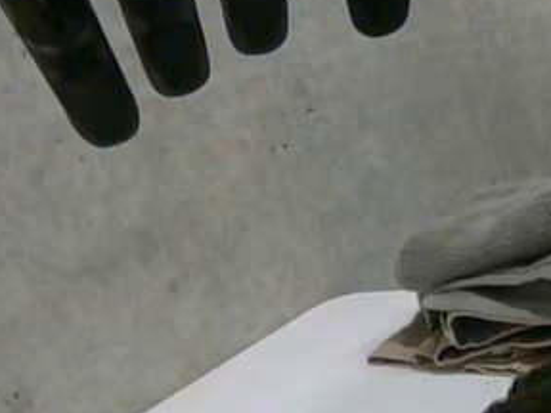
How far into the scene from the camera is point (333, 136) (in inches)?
41.64

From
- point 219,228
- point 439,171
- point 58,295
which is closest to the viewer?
point 58,295

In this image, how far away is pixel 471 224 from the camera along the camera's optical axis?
60.0cm

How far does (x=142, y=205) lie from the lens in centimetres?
82.5

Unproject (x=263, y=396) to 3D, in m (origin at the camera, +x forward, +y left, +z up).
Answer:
(0.715, 0.012, -0.182)

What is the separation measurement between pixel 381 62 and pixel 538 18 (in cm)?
60.2

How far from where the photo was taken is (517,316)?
565 millimetres

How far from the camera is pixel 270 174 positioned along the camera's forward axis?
0.96 m

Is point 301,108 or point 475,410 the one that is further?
point 301,108

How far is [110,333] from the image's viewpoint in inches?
30.58

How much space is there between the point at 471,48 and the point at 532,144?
0.27m

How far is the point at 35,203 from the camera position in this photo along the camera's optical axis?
0.74m

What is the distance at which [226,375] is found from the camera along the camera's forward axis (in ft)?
2.69

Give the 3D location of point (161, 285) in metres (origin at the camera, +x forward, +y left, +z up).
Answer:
(0.828, 0.120, -0.087)

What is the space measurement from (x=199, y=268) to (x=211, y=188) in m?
0.10

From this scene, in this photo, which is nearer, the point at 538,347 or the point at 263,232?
the point at 538,347

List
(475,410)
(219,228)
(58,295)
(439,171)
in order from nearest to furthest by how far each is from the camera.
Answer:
(475,410) → (58,295) → (219,228) → (439,171)

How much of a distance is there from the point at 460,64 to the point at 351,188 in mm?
398

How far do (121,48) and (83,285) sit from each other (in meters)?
0.25

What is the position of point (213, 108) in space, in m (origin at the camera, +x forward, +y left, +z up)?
(0.910, 0.069, 0.113)

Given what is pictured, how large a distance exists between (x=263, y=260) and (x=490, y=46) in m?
0.73

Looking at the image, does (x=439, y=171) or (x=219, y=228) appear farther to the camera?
(x=439, y=171)

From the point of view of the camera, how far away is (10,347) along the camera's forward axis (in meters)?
0.71
